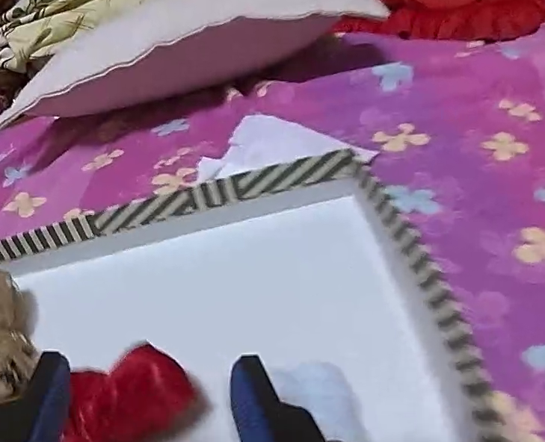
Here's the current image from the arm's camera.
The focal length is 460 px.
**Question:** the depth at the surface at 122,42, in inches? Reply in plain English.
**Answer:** The camera sees the surface at 122,42 at a depth of 16.8 in.

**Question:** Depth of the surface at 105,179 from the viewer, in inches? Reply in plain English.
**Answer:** By my estimate, the surface at 105,179 is 16.1 in from the camera.

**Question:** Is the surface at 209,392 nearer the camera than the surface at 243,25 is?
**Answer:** Yes.

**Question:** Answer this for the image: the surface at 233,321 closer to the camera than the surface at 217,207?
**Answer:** Yes.

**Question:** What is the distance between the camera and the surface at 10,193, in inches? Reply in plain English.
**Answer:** The camera is separated from the surface at 10,193 by 17.3 in.

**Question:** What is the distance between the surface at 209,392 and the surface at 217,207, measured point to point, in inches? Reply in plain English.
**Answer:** The distance from the surface at 209,392 to the surface at 217,207 is 5.1 in.

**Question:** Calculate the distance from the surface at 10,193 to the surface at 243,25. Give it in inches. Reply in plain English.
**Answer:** A string stretched from the surface at 10,193 to the surface at 243,25 would measure 12.1 in.

